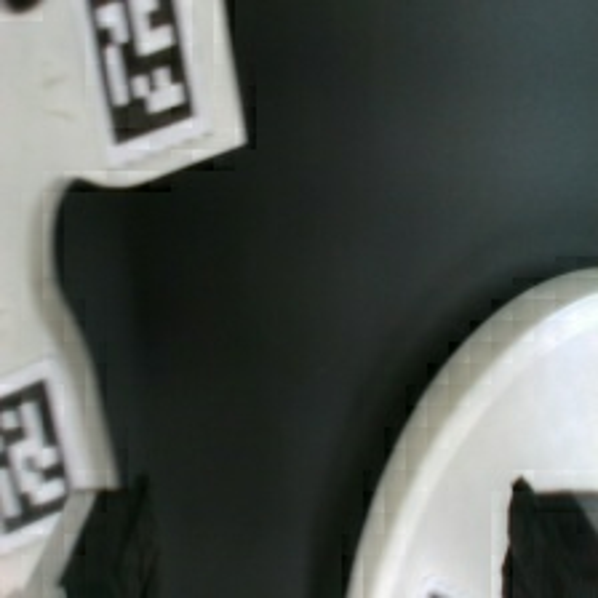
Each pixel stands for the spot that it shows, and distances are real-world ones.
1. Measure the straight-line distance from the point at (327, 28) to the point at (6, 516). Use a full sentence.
The actual distance between the point at (327, 28) and the point at (6, 516) is close to 0.12 m.
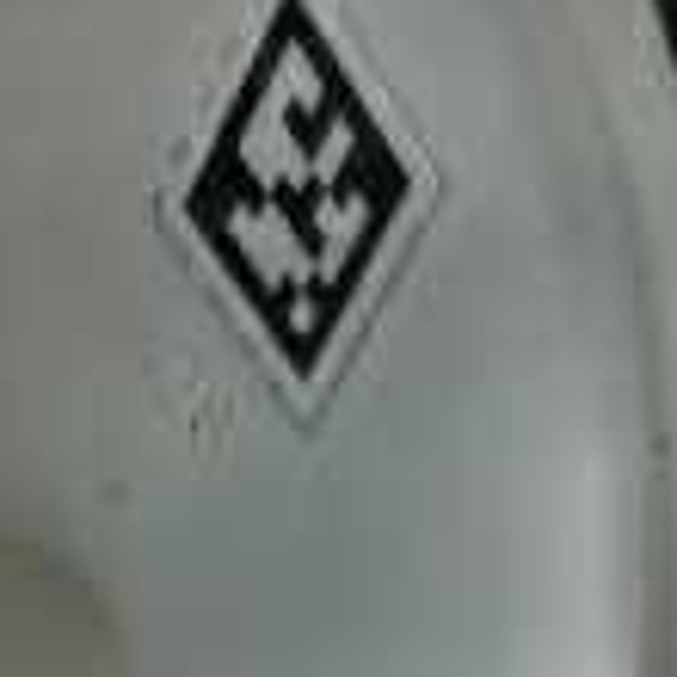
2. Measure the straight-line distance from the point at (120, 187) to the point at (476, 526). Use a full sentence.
The actual distance between the point at (120, 187) and the point at (476, 526) is close to 0.05 m.
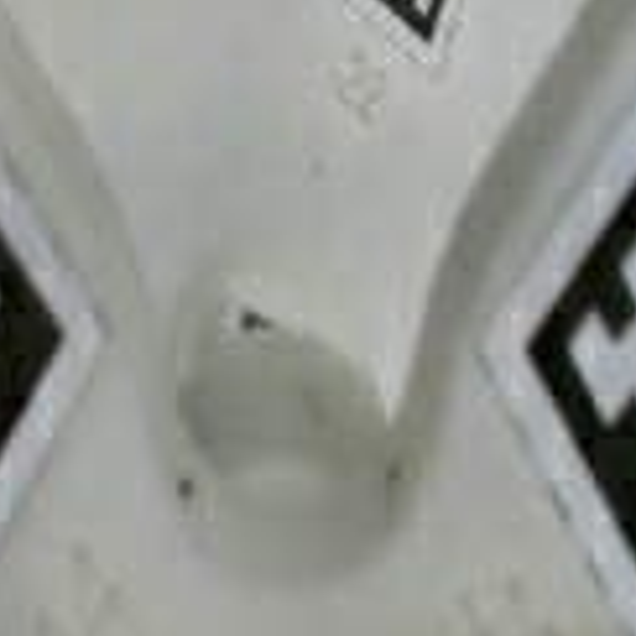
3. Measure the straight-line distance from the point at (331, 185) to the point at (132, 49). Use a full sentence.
The actual distance between the point at (331, 185) and the point at (132, 49) is close to 0.04 m.
